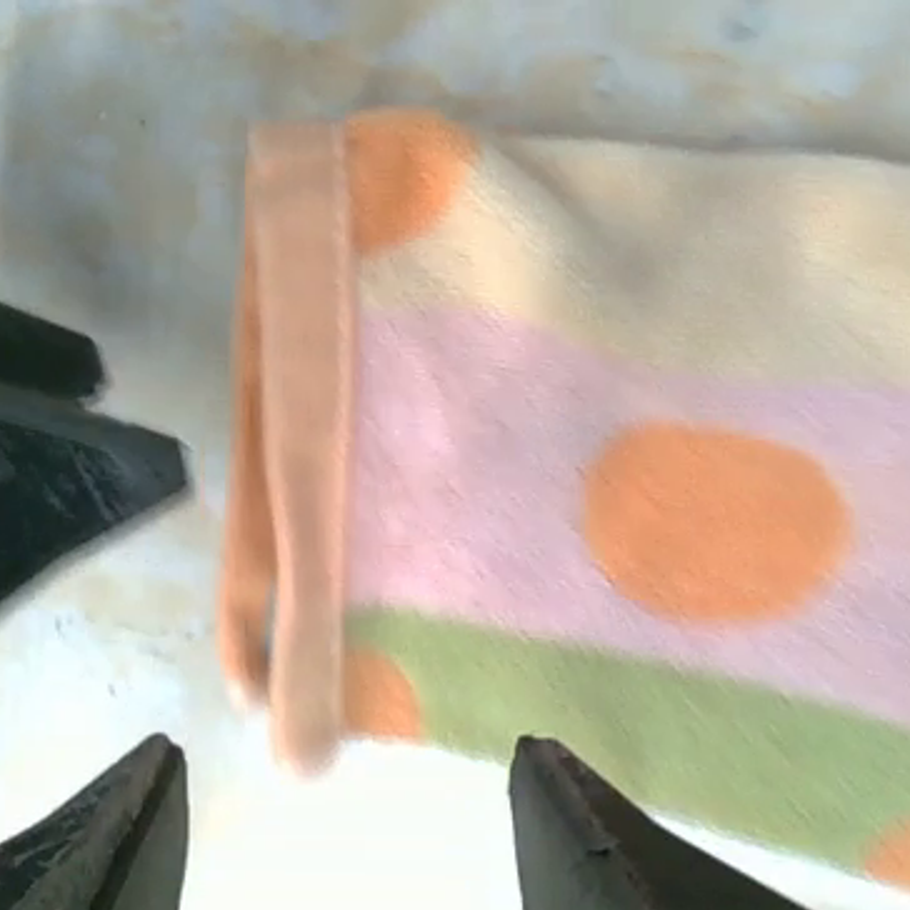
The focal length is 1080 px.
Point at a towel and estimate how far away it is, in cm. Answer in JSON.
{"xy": [858, 486], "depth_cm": 18.2}
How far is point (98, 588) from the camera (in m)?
0.27
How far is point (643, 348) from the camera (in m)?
0.18
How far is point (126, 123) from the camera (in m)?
0.22
